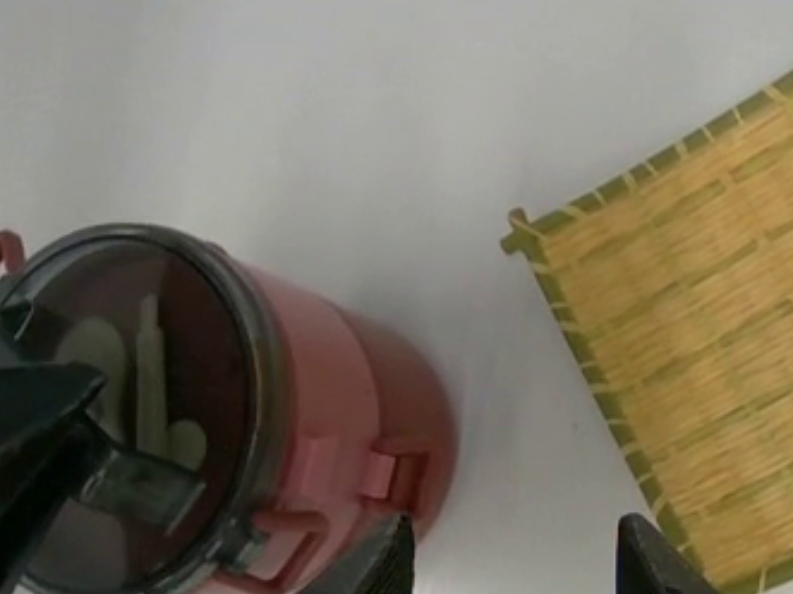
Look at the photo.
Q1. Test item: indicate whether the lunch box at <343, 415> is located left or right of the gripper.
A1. To grasp the lunch box at <343, 415>, the jaws have to slide left.

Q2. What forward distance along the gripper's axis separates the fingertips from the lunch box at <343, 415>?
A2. Along where the gripper points, the separation between its tips and the lunch box at <343, 415> is 5.7 inches.

